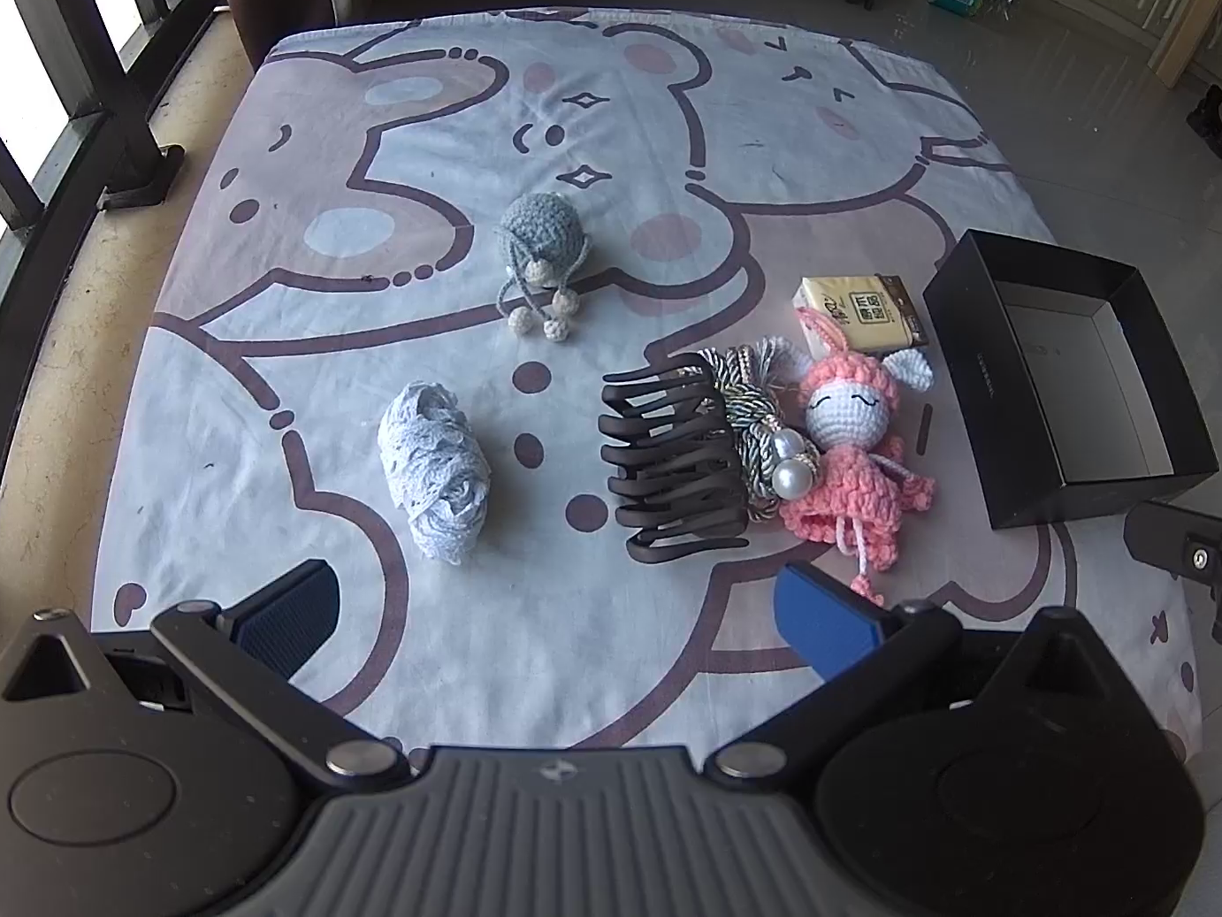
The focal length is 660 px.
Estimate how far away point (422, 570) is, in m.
0.32
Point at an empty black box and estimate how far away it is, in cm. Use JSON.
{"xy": [991, 377], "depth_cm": 33.4}
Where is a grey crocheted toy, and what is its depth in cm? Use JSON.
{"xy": [541, 240], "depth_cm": 36.1}
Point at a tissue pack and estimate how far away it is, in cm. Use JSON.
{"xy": [859, 307], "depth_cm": 36.9}
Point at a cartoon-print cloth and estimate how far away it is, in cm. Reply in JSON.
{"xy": [400, 140], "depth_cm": 47.0}
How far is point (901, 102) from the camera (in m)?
0.53
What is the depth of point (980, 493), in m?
0.34
